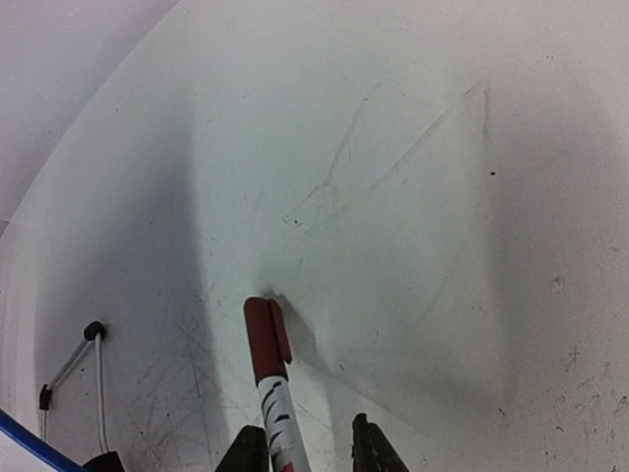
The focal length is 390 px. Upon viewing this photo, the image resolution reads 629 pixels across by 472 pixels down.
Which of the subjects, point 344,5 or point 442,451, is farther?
point 344,5

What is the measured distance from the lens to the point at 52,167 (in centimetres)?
47.9

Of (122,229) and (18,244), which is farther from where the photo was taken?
(18,244)

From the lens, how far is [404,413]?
0.113 meters

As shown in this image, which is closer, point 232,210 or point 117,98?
point 232,210

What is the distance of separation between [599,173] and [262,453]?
124 mm

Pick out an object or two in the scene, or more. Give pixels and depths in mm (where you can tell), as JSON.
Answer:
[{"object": "wire stand", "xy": [68, 364]}, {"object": "white marker", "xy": [270, 370], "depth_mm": 114}]

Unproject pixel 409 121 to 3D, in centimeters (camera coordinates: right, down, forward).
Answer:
(3.7, -4.4, 14.1)

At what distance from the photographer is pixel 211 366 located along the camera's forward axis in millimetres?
169

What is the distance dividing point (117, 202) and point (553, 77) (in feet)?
0.962

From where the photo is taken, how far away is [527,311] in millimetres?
100

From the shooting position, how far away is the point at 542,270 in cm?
10.0

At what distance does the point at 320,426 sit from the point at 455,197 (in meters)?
0.093

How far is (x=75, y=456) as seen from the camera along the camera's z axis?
0.770 ft

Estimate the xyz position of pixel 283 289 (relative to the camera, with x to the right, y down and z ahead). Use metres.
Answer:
(-0.013, 0.022, 0.156)

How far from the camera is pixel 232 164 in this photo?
19.8 centimetres

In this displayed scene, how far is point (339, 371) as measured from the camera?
131 millimetres

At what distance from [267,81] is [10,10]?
409mm
